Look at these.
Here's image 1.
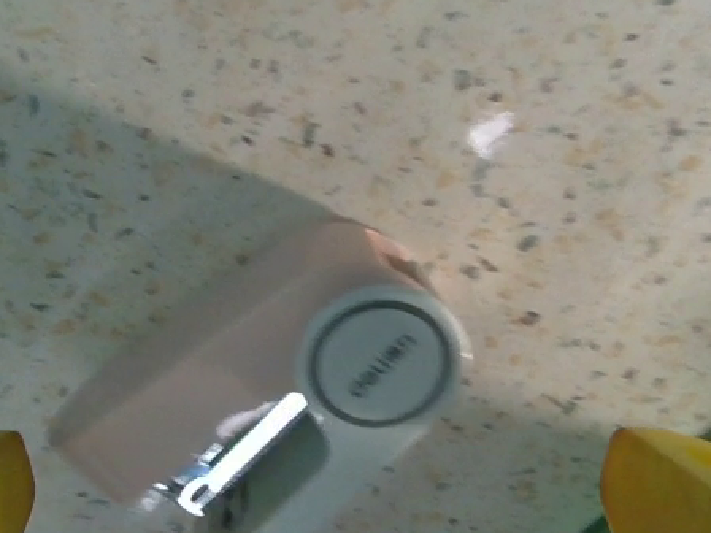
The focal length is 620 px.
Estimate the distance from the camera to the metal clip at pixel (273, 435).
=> 10.0cm or so.
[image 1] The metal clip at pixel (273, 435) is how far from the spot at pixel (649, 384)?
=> About 8.2cm.
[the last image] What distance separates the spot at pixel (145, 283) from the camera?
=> I'd say 11.0cm.
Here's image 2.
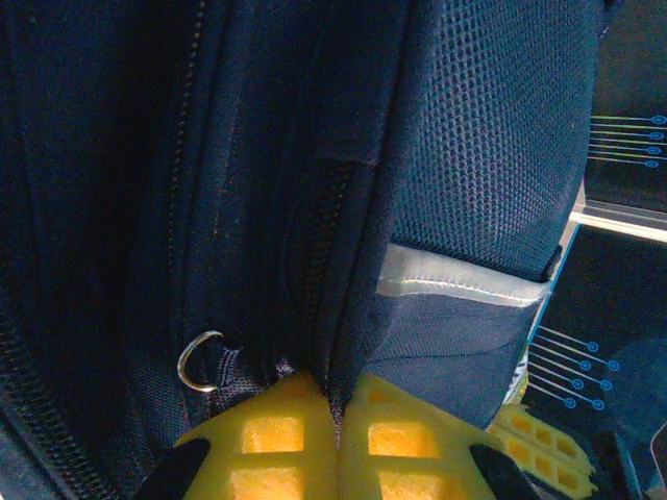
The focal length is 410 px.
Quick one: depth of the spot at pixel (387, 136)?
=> It's about 6.7cm away.
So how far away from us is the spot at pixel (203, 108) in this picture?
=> 7.5cm, roughly.
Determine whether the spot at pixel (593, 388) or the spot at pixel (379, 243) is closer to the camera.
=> The spot at pixel (379, 243) is nearer.
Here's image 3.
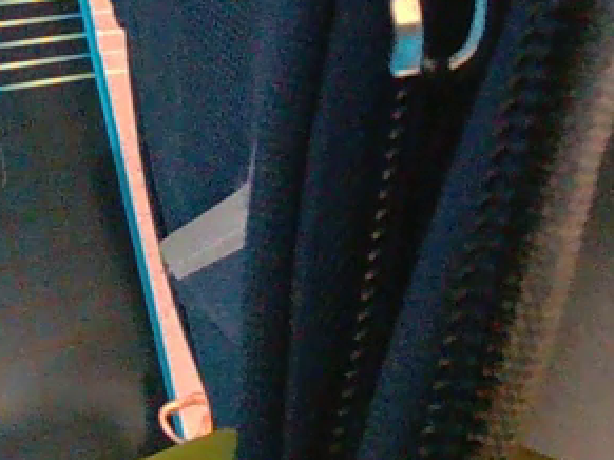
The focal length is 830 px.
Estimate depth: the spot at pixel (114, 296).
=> 74.8cm from the camera.
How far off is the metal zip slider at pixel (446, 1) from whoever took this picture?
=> I'd say 6.4cm.
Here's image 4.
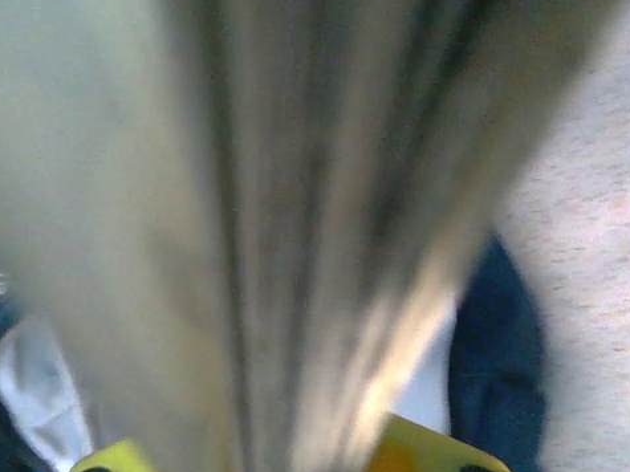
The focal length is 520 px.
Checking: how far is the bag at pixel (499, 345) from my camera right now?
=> Its depth is about 28.5cm.
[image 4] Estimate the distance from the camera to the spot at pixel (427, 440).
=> Depth: 7.1cm.
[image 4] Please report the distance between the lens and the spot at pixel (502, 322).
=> 28.9cm, roughly.
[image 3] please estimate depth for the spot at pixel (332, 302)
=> The depth is 7.0cm.
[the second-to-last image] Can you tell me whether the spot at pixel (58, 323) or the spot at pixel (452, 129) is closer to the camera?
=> Going with the spot at pixel (452, 129).
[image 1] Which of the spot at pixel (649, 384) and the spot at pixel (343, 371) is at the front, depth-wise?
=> Closer: the spot at pixel (343, 371)
